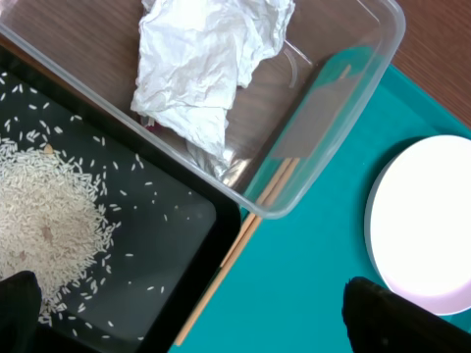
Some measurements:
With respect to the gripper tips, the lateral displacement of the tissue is 0.01 metres to the right.
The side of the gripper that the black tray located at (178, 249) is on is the left.
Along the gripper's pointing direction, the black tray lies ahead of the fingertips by 0.16 metres.
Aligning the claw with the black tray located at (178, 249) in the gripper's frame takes 0.02 metres to the left and 0.11 metres down.
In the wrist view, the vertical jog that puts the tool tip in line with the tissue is 0.06 metres up.
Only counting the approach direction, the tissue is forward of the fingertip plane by 0.20 metres.
